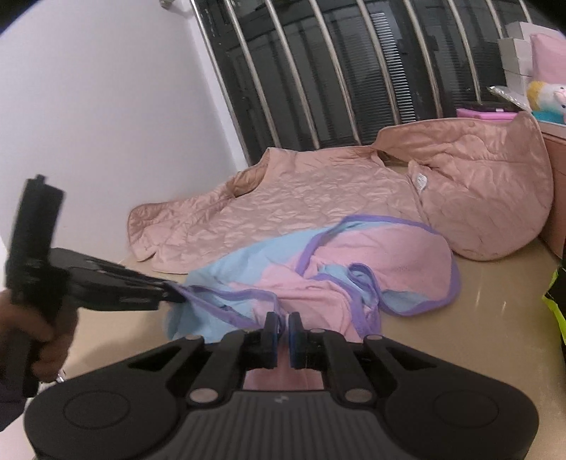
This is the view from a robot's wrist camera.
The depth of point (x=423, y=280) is 0.245 m.
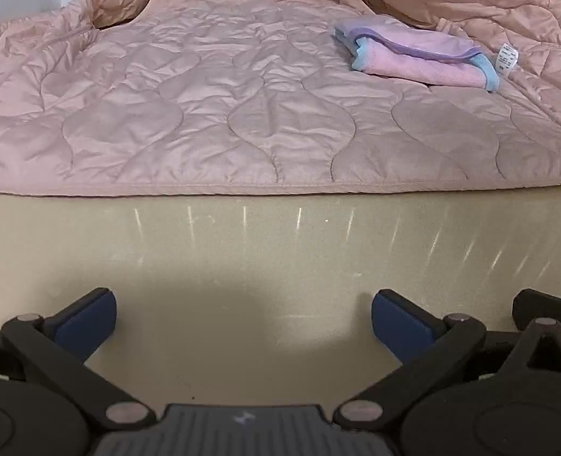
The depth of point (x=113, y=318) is 0.138 m.
